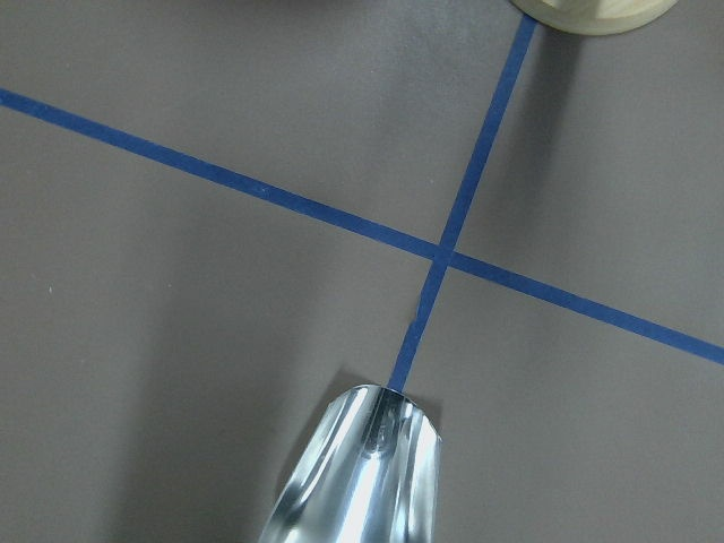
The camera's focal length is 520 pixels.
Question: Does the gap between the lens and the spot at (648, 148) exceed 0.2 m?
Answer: Yes

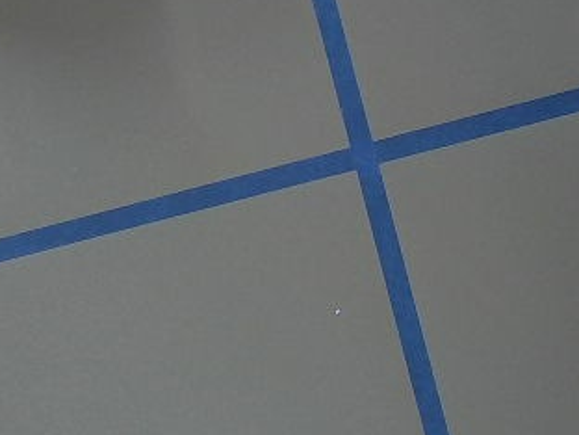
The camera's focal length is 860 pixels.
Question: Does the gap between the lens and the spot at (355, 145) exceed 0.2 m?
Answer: Yes

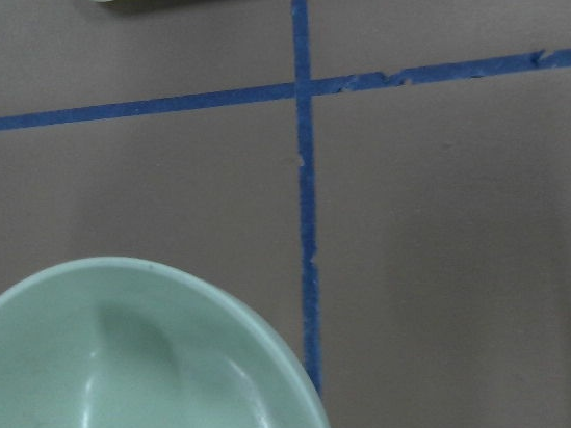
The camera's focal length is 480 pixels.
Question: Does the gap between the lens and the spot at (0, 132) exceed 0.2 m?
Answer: Yes

